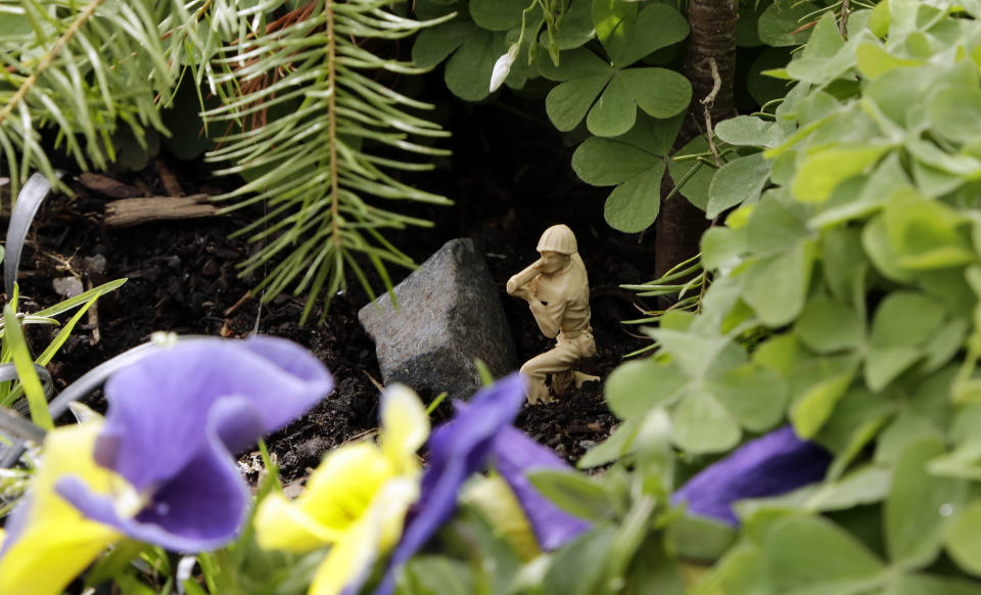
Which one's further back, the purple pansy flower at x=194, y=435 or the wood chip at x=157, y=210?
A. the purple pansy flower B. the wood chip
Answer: B. the wood chip
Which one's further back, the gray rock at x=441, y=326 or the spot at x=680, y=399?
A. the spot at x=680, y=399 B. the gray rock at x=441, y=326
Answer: B. the gray rock at x=441, y=326
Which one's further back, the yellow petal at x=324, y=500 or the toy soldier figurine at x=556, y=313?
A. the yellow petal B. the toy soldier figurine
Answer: B. the toy soldier figurine
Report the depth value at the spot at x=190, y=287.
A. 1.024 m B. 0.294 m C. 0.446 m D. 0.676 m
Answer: C. 0.446 m
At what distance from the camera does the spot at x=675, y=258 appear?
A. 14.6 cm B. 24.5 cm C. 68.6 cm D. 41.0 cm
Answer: D. 41.0 cm
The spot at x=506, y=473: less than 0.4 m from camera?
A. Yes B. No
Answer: A. Yes
